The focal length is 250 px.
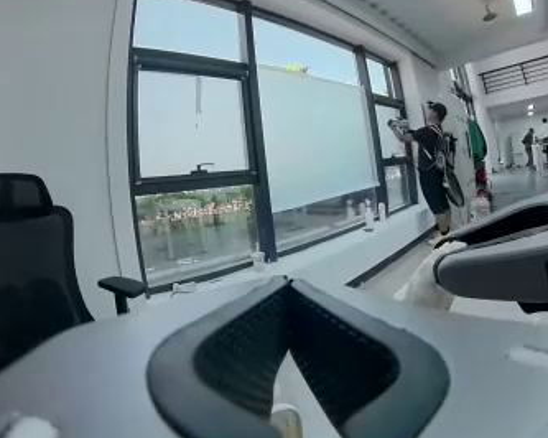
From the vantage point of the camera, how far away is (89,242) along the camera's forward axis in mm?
1029

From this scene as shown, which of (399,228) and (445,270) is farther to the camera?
(399,228)

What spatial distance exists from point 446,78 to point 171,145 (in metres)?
5.04

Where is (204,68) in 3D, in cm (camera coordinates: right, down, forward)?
(-49.3, -101.7, 146.3)

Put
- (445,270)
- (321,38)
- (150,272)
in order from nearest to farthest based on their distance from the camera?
(445,270)
(150,272)
(321,38)

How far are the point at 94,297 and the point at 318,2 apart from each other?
2.74 meters

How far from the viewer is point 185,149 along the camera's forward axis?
151.9cm

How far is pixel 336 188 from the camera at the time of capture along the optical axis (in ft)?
7.78

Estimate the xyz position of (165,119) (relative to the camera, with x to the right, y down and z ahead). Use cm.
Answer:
(-70.3, -60.9, 141.6)

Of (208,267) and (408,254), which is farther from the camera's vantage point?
(408,254)

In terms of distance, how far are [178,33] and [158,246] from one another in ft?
4.81

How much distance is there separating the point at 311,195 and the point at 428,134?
150.4cm

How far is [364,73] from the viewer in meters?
2.54

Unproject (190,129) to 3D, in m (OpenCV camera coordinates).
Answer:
(-0.565, -0.577, 1.519)

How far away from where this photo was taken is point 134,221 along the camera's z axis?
1.30 metres

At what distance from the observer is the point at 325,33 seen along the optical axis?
2141 millimetres

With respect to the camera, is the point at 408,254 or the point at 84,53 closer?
the point at 84,53

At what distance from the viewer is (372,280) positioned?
220.1 centimetres

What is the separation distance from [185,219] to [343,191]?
1.55 metres

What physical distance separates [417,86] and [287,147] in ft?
8.03

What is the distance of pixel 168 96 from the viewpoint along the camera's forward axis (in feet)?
4.61

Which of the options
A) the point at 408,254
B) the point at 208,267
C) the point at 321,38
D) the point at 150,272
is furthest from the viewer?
the point at 408,254

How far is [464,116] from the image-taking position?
2.87 metres
